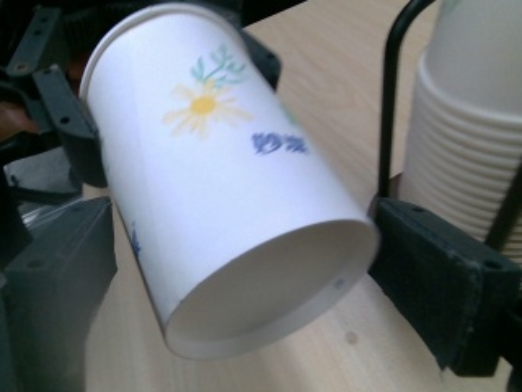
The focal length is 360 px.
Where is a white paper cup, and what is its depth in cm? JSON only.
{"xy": [255, 236], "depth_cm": 5.4}
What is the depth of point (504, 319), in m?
0.072
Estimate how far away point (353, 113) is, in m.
0.296
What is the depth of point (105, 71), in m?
0.085
